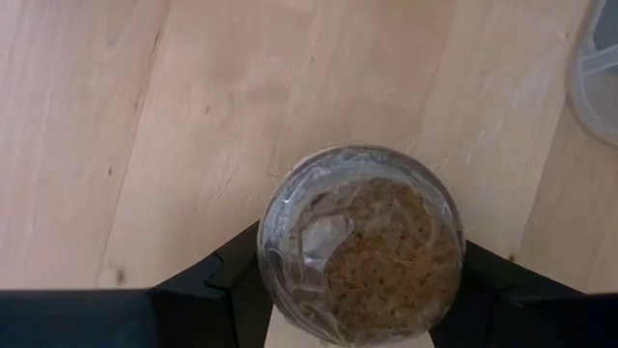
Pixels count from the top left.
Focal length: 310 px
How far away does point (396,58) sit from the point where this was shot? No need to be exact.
The depth is 10 cm.

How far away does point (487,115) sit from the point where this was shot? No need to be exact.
The depth is 11 cm.

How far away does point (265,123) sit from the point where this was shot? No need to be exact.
The depth is 10 cm.

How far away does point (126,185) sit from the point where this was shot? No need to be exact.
The depth is 10 cm.

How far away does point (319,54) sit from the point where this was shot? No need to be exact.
The depth is 10 cm.

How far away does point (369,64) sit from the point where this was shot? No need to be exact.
The depth is 10 cm.

